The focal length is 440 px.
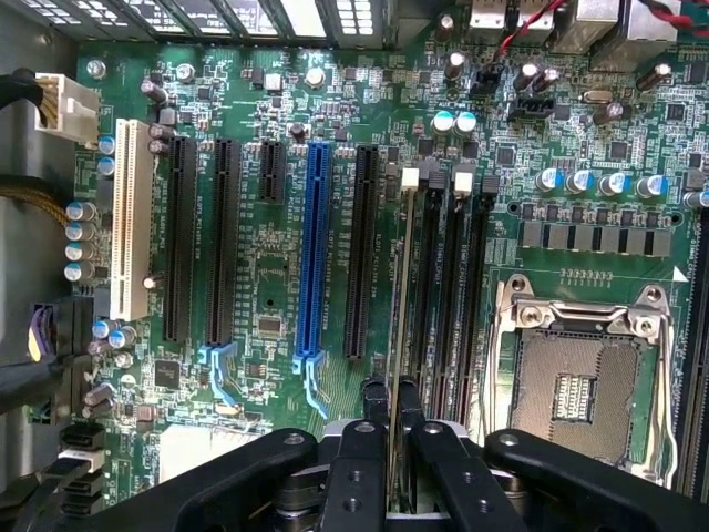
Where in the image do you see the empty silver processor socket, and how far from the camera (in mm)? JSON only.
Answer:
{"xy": [582, 378], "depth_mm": 186}

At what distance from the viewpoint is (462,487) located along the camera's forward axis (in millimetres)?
82

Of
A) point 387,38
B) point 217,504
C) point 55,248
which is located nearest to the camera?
point 217,504

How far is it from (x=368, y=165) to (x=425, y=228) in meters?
0.04

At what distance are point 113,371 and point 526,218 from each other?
20.1cm

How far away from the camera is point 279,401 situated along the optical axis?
0.20 meters

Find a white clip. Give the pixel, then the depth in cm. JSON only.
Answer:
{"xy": [410, 176], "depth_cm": 17.1}

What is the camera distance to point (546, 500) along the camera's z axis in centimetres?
9.4

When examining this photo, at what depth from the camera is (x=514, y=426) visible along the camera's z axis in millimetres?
189

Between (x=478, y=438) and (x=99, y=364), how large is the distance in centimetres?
17.8

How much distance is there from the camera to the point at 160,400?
204 mm

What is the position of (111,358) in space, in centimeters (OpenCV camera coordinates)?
(-11.5, 4.1, 20.5)

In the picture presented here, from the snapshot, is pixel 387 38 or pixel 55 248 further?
pixel 55 248

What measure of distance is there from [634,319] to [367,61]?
156mm

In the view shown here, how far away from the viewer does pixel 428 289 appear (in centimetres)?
18.7

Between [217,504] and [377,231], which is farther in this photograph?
[377,231]

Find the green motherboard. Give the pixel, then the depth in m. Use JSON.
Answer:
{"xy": [267, 278], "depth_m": 0.196}

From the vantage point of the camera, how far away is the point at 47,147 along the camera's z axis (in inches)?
7.55

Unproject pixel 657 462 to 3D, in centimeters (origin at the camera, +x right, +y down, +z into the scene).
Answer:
(13.0, 8.2, 18.5)

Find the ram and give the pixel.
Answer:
(399, 288)

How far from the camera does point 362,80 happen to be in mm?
187
